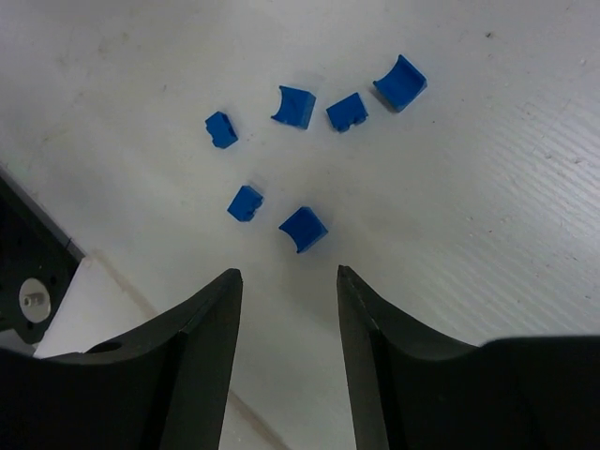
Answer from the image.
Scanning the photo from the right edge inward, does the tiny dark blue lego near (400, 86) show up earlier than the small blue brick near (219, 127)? Yes.
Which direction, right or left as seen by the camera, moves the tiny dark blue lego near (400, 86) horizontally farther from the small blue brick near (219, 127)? Right.
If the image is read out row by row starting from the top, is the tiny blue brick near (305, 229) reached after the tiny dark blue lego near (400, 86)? Yes.
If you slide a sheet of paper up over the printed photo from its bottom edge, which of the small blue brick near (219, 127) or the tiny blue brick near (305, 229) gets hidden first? The tiny blue brick.
